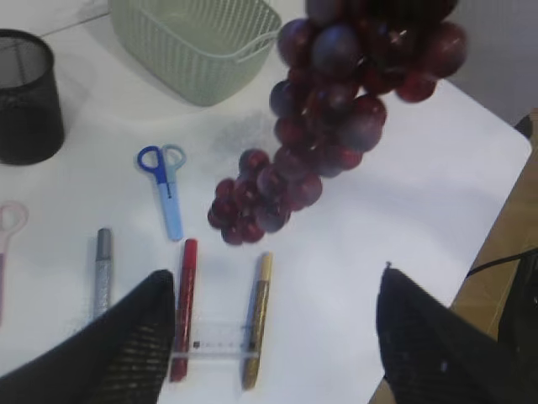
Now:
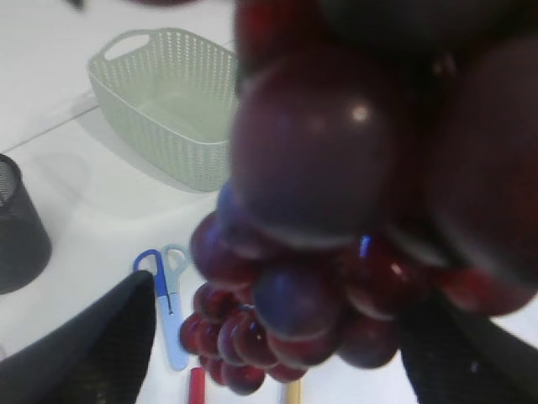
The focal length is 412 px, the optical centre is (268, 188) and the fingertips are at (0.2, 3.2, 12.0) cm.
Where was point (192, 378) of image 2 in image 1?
[186, 247]
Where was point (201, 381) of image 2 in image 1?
[194, 249]
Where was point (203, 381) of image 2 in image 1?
[196, 249]
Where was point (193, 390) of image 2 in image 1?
[187, 256]
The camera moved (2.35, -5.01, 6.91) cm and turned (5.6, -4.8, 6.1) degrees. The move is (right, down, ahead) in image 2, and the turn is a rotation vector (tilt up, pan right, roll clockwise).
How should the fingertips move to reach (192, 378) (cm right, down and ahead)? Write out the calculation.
Match in image 1: (186, 247)
Lens distortion: small
With the camera's turn undone = (186, 247) rotated by (-5.6, 4.8, -6.1) degrees = (229, 294)
Shift in y = 294 - 378 = -84 px
Pixels from centre = 294 - 188 = 106 px
Depth = (focal length * move down - pixels from centre * move ahead) / shift = (412 * (-5.01) - 106 * 6.91) / (-84) = (-2064.12 - 732.46) / (-84) = -2796.58 / (-84) = 33.3 cm
Right of the camera ~ -6.1 cm
Down from the camera ~ 15.1 cm
From the fingertips = (right, down, depth) - fingertips = (-6.1, 15.1, 33.3) - (0.2, 3.2, 12.0) = (-6.3, 11.9, 21.3) cm
Between the fingers? no
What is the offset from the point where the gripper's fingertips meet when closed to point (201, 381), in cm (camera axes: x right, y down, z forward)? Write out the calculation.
Match in image 1: (194, 249)
Lens distortion: small
With the camera's turn undone = (194, 249) rotated by (-5.6, 4.8, -6.1) degrees = (237, 296)
Shift in y = 296 - 381 = -85 px
Pixels from centre = 296 - 188 = 108 px
Depth = (focal length * move down - pixels from centre * move ahead) / shift = (412 * (-5.01) - 108 * 6.91) / (-85) = (-2064.12 - 746.28) / (-85) = -2810.4 / (-85) = 33.1 cm
Right of the camera ~ -5.4 cm
Down from the camera ~ 15.3 cm
From the fingertips = (right, down, depth) - fingertips = (-5.4, 15.3, 33.1) - (0.2, 3.2, 12.0) = (-5.6, 12.1, 21.1) cm
Between the fingers? no
